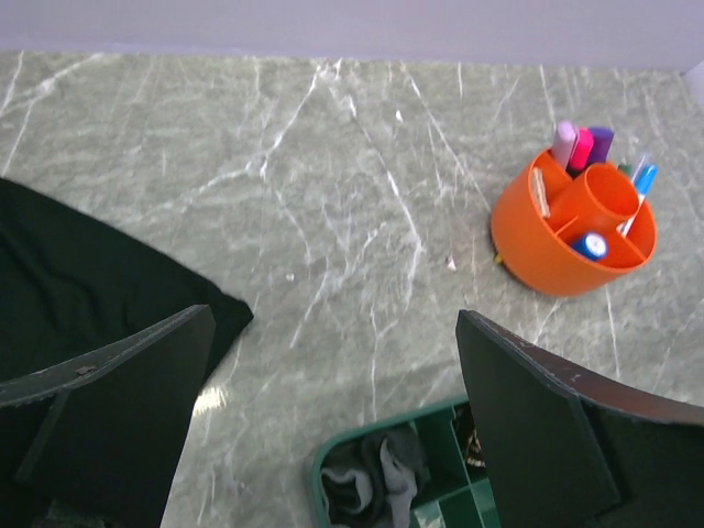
Measured at the fingertips, my distance to the green six-compartment tray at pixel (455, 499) is two hundred seventy-three millimetres.
Right now, the blue-capped pen at pixel (646, 176) is four hundred forty-seven millimetres from the gripper tips.
